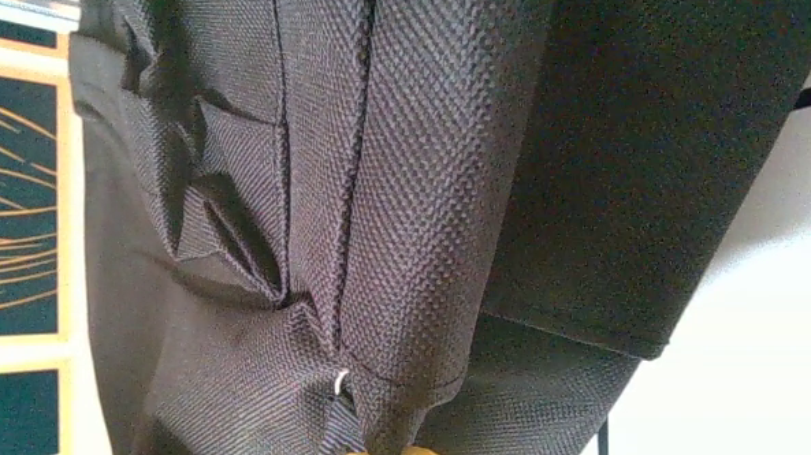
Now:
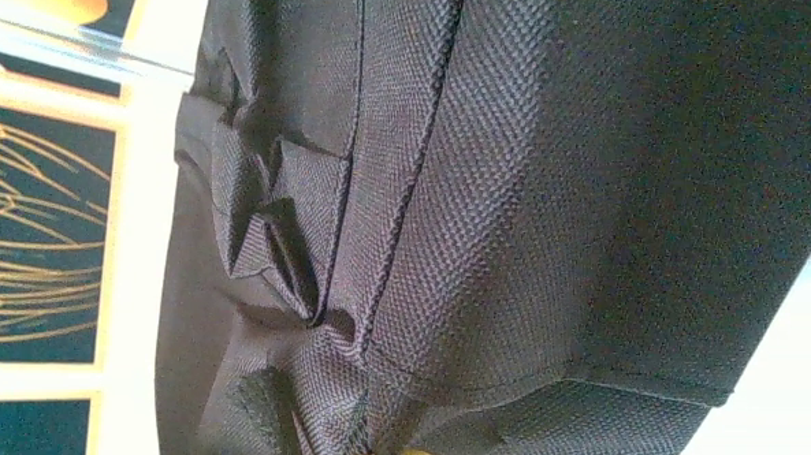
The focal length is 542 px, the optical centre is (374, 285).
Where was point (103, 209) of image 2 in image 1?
[51, 171]
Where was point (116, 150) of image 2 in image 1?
[59, 107]
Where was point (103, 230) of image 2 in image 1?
[53, 193]
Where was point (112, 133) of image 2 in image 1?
[53, 87]
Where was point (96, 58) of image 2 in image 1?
[23, 3]
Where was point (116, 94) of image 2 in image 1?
[53, 45]
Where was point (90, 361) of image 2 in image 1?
[54, 330]
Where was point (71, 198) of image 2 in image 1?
[15, 161]
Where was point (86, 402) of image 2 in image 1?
[54, 372]
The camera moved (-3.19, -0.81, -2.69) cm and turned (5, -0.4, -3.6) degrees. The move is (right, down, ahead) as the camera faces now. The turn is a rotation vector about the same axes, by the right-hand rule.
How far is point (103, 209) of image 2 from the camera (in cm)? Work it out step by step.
Same point in image 1: (51, 171)
Lens distortion: small
Without the rotation = (51, 171) rotated by (-5, 0.4, 3.6) degrees = (67, 201)
Disparity in x = 67 − 103 = -36 px
Pixels from centre = 67 − 374 = -307 px
Depth = (focal length × move right − pixels from centre × move ahead) / disparity = (542 × (-3.19) − (-307) × (-2.69)) / (-36) = (-1728.98 − 825.83) / (-36) = -2554.81 / (-36) = 71.0 cm
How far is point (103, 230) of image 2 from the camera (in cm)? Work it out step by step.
Same point in image 1: (53, 193)
Lens distortion: small
Without the rotation = (53, 193) rotated by (-5, 0.4, 3.6) degrees = (67, 222)
Disparity in x = 67 − 103 = -36 px
Pixels from centre = 67 − 374 = -307 px
Depth = (focal length × move right − pixels from centre × move ahead) / disparity = (542 × (-3.19) − (-307) × (-2.69)) / (-36) = (-1728.98 − 825.83) / (-36) = -2554.81 / (-36) = 71.0 cm
